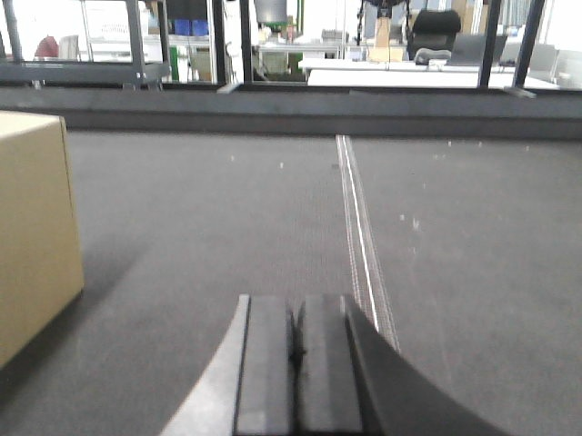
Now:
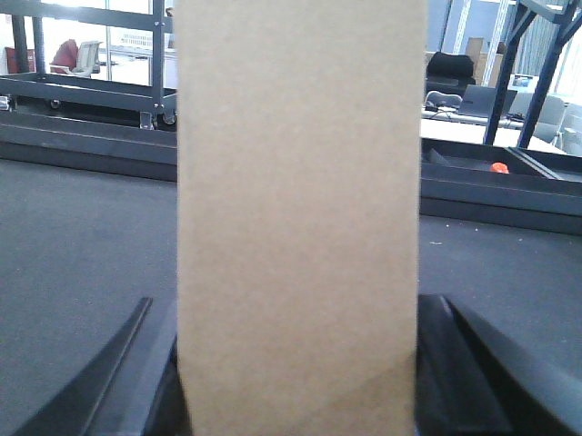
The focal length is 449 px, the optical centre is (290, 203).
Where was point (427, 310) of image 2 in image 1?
on the gripper
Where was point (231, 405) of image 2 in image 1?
out of view
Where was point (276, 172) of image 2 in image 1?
out of view
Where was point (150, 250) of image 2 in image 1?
[138, 182]
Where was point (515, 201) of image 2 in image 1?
[517, 111]
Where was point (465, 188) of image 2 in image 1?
[464, 103]
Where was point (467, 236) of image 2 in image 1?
[471, 149]
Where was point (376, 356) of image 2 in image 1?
out of view
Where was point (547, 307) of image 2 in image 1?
[564, 195]
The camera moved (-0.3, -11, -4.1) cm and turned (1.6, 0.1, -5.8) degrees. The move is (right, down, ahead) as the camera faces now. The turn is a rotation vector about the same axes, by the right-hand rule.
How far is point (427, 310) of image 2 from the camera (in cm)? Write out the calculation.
Match in image 1: it moves with the camera, so can't triangulate
Depth by eye: about 9.9 cm
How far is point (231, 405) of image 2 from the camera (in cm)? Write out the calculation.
Match in image 1: out of view, so can't triangulate
Depth by eye: about 9.3 cm
